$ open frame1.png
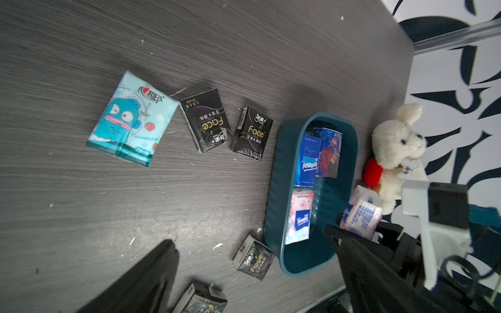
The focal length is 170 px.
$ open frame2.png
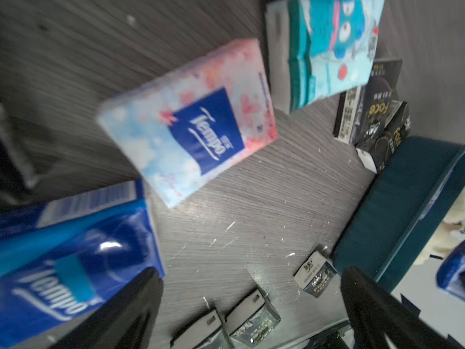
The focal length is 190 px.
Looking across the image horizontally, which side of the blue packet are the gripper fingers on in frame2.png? Right
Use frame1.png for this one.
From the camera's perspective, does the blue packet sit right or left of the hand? Left
